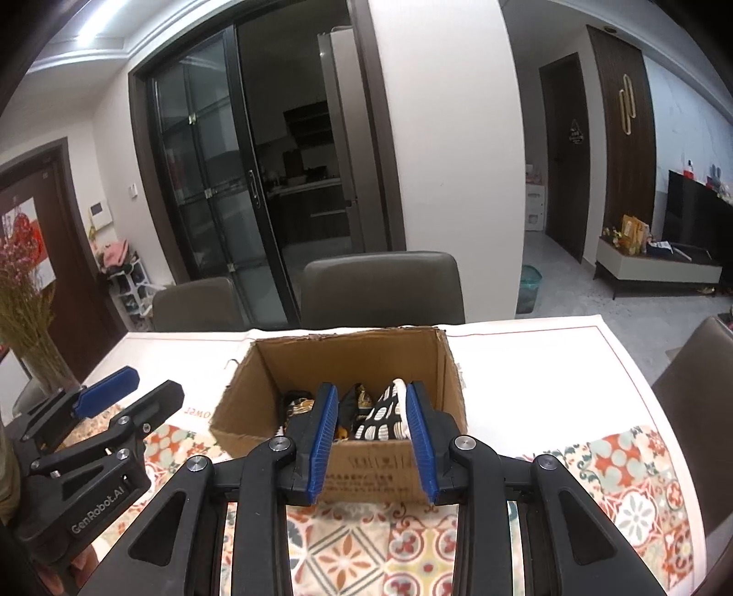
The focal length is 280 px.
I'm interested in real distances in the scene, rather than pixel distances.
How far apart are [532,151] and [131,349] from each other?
4009mm

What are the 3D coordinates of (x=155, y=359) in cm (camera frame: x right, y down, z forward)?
(-58.4, 11.7, 59.5)

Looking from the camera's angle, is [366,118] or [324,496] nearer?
[324,496]

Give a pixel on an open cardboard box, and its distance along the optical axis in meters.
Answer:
(367, 472), 0.223 meters

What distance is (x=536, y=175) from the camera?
272.3cm

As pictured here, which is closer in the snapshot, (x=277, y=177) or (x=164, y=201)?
(x=164, y=201)

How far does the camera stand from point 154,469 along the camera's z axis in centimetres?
32.1

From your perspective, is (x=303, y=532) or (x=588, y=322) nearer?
(x=303, y=532)

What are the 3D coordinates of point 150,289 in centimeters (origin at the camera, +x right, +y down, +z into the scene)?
(-153.9, -18.5, 152.7)

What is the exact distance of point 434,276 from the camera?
59.3 centimetres

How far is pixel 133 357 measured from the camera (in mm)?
617

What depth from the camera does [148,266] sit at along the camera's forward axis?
1.565 meters

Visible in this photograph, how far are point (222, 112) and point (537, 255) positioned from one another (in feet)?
9.345

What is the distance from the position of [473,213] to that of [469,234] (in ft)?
0.352

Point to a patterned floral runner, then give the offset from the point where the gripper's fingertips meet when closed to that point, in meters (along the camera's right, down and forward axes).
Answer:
[403, 550], offset (0.034, 0.217, 0.096)

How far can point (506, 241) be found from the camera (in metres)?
1.218

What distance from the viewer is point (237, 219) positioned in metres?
1.458

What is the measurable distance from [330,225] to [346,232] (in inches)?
8.25

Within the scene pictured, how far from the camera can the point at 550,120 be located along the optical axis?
2.126 metres
